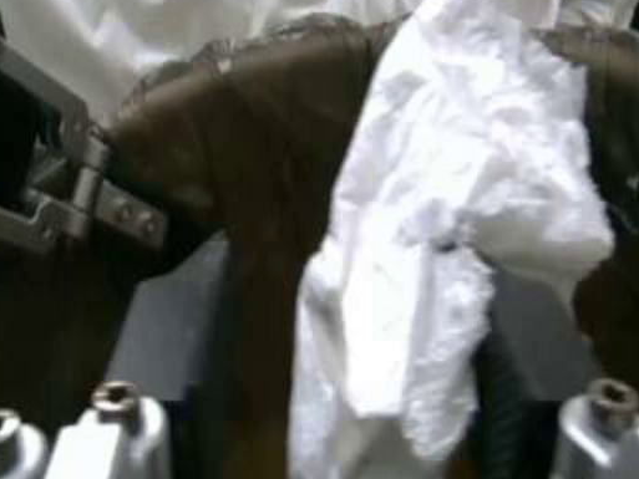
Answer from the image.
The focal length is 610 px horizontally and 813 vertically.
Can you tell me which is farther away, the spot at (574, 0) or the spot at (91, 52)?

The spot at (574, 0).

what is distance of the spot at (62, 60) to the camera

525 millimeters.

Roughly how far is the spot at (62, 60) from the spot at (574, 0) in the actual scene?

788 millimeters.

What's the depth of the spot at (100, 97) in this frame?

548 millimeters.

How far off is the spot at (100, 97) from the spot at (91, 52)?

31 millimeters.

